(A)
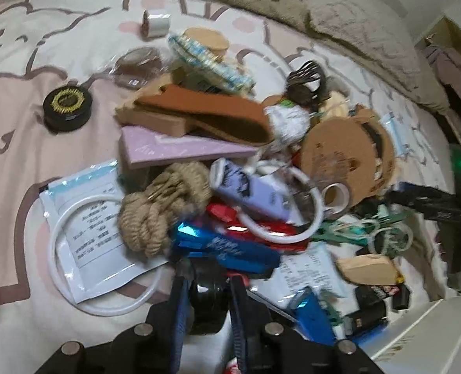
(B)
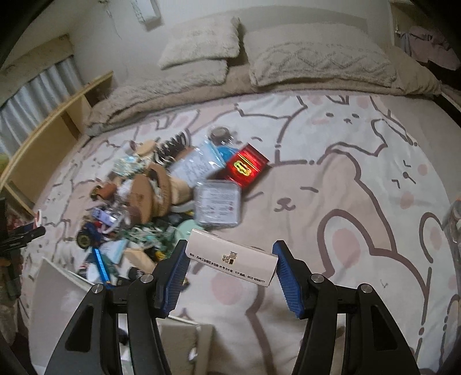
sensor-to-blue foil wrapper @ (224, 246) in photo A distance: 154mm
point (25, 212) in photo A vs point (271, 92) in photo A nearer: point (25, 212) in photo A
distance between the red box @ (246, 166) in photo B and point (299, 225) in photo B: 140mm
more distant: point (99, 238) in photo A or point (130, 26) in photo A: point (130, 26) in photo A
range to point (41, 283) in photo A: 112mm
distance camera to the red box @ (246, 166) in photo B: 318mm
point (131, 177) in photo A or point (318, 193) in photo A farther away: point (318, 193) in photo A
